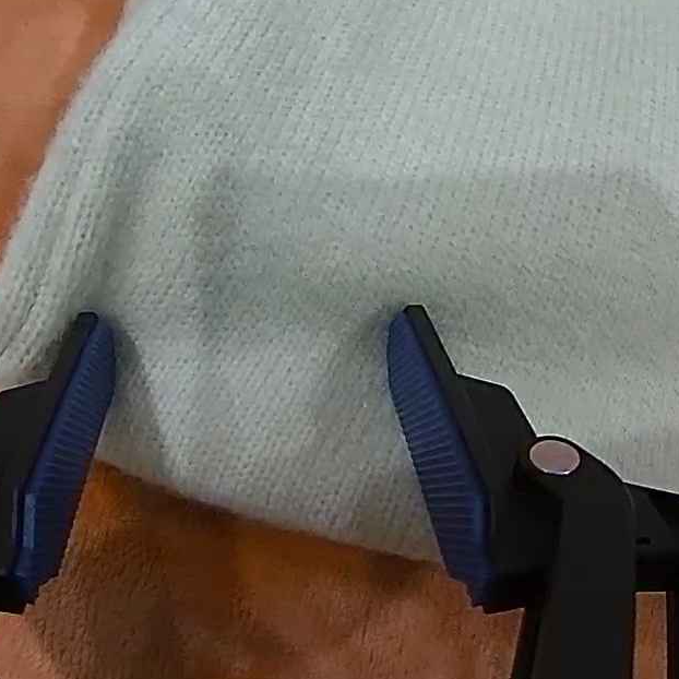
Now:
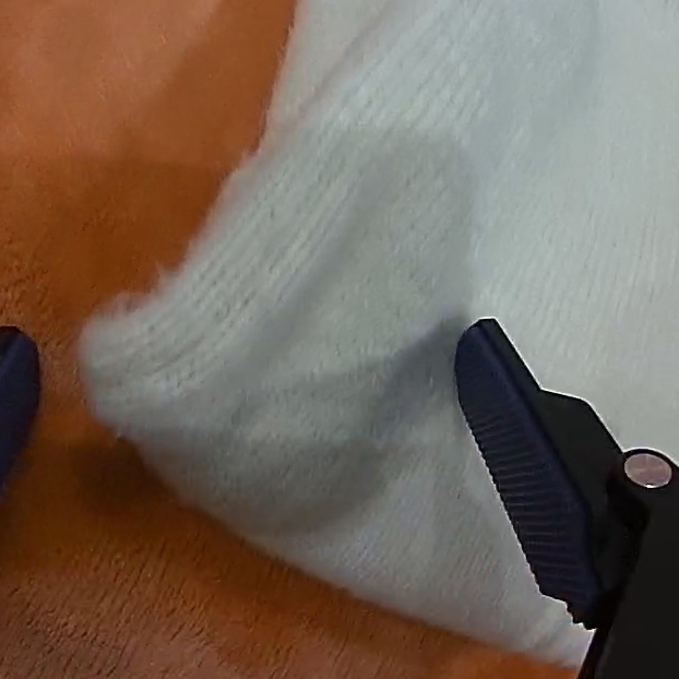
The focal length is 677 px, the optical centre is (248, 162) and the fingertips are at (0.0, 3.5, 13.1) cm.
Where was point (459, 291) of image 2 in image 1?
[278, 217]
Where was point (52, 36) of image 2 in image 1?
out of view
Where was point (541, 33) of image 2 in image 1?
out of view
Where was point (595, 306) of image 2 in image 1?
[490, 179]
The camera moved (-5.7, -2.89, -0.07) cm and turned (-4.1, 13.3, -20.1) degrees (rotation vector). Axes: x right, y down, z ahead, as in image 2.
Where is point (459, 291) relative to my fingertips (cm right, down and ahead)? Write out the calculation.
In image 1: (278, 217)
Lens distortion: small
Without the rotation = (278, 217) rotated by (4.1, -13.3, 20.1) degrees = (110, 149)
Shift in x = 110 - 459 = -349 px
Pixels from centre = 110 - 248 = -138 px
Depth = (focal length · move right - pixels from centre · move ahead) / shift = (677 · (-5.7) - (-138) · (-0.07)) / (-349) = (-3858.9 - 9.66) / (-349) = -3868.56 / (-349) = 11.1 cm
Right of the camera ≈ 3.6 cm
Down from the camera ≈ 2.2 cm
Offset = (right, down, depth) - fingertips = (3.6, 2.2, 11.1) - (0.0, 3.5, 13.1) = (3.6, -1.3, -2.0) cm
Between the fingers? maybe
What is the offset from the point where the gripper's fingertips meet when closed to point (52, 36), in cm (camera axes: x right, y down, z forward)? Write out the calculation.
In image 1: out of view, so can't triangulate
Estimated depth ≈ 13.8 cm
Right of the camera ≈ -4.2 cm
Down from the camera ≈ -2.7 cm
Offset = (right, down, depth) - fingertips = (-4.2, -2.7, 13.8) - (0.0, 3.5, 13.1) = (-4.2, -6.2, 0.7) cm
Between the fingers? no
